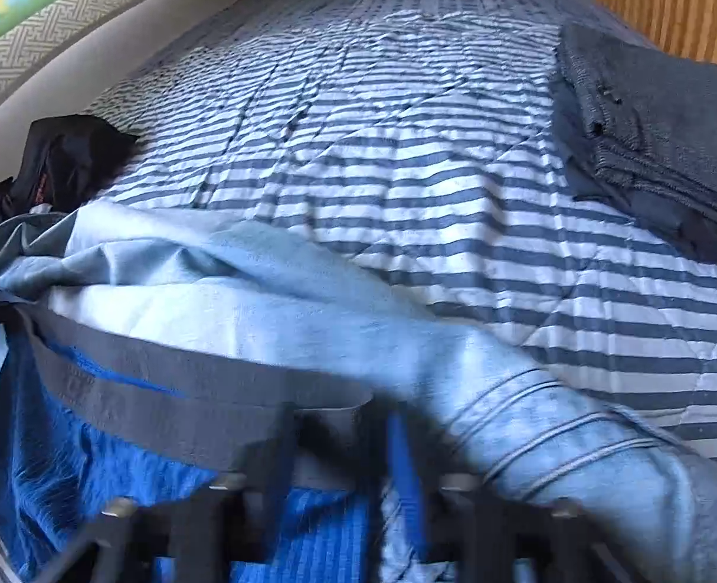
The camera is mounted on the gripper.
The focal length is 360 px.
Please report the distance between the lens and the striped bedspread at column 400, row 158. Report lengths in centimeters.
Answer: Around 26.8 centimeters.
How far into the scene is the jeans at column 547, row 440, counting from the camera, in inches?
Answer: Close to 3.4 inches.
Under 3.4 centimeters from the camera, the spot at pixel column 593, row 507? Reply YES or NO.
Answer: NO
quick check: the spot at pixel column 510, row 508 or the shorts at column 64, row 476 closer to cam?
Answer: It looks like the spot at pixel column 510, row 508 is nearer.
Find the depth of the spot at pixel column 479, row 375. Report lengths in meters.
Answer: Somewhere near 0.110 meters.
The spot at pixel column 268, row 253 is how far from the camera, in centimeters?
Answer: 17.8 centimeters.
